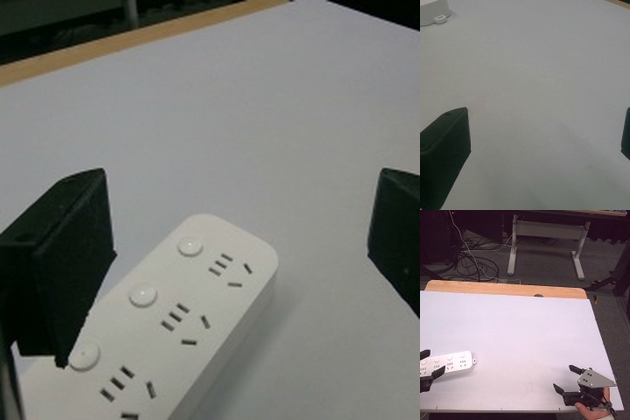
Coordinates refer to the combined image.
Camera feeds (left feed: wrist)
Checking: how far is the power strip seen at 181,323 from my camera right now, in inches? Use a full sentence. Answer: The camera is separated from the power strip seen at 181,323 by 7.6 in.
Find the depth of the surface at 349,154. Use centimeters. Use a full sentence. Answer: Seen from the camera, the surface at 349,154 lies at a depth of 34.9 cm.
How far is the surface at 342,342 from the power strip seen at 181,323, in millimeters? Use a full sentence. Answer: Going straight from the surface at 342,342 to the power strip seen at 181,323 covers 97 mm.
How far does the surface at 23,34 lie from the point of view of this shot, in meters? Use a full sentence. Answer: Looking through the camera, the surface at 23,34 is about 1.669 m away.
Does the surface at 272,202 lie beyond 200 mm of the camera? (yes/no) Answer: Yes
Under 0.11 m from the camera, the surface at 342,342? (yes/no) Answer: No
